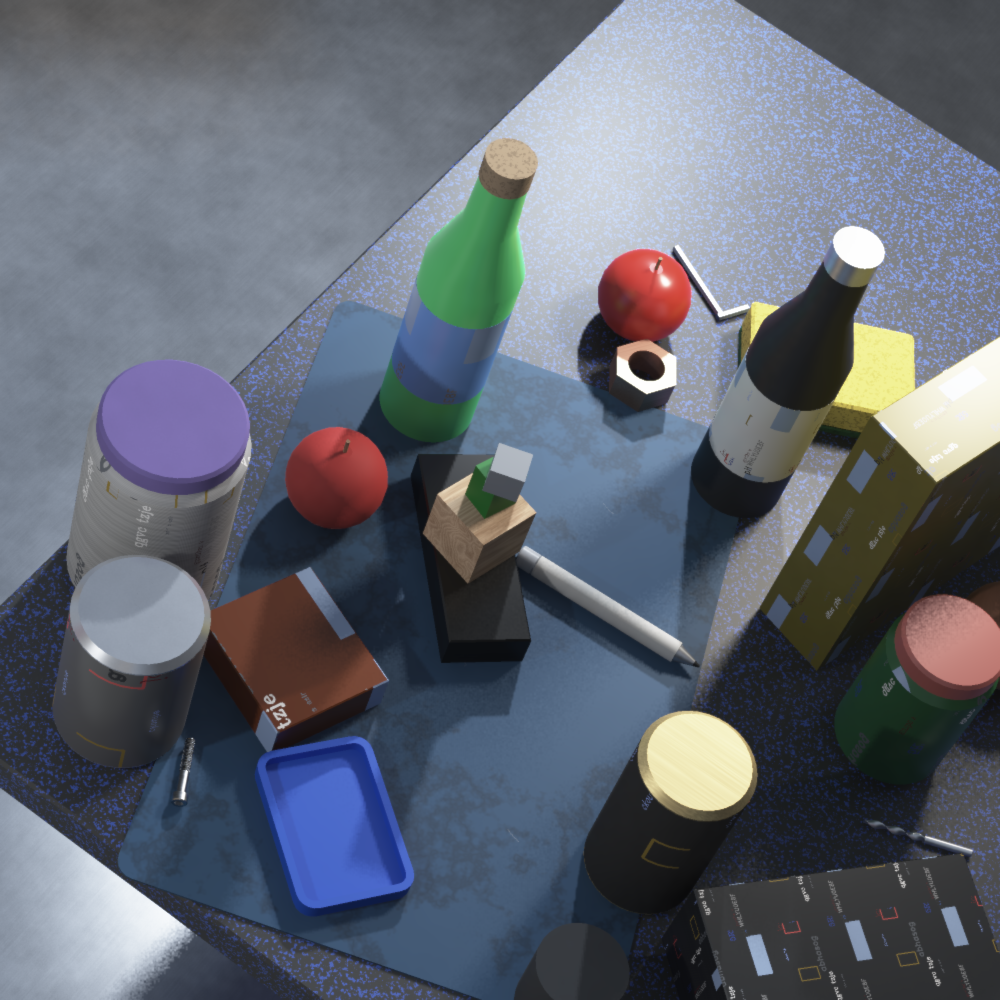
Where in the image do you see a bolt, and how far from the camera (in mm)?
[184, 773], 1443 mm

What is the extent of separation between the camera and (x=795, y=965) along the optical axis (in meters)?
1.399

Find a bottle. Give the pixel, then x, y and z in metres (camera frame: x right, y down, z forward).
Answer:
(461, 303), at (-0.022, -0.113, 1.508)

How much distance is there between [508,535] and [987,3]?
5.315ft

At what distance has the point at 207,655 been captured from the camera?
1.490 m

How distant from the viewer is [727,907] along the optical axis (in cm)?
141.0

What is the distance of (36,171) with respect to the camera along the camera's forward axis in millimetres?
2486

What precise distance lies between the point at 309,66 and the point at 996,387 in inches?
51.68

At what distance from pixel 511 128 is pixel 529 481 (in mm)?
294

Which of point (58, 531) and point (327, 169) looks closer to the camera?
point (58, 531)

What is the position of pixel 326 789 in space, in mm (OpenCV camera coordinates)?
(-97, 162, 1462)

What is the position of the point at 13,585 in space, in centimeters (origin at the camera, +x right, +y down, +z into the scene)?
(-41.3, 7.3, 222.7)

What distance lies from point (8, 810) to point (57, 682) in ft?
2.350

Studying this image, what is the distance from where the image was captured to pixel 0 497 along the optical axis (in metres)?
2.273

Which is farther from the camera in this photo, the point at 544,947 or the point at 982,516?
the point at 982,516

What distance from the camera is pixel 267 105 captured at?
2600mm

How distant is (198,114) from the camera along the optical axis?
8.441 feet

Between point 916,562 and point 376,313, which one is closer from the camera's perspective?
point 916,562

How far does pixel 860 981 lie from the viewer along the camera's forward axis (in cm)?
140.3
